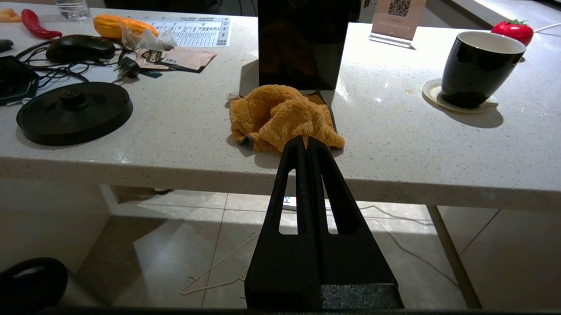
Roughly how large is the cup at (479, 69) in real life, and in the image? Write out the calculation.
True size ≈ 12.1 cm
Endpoints: (463, 107), (495, 33)
Apparent size = √((495 - 463)² + (107 - 33)²) = 81 px
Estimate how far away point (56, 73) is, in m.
0.431
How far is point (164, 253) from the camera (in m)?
1.192
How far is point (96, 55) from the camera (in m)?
0.479
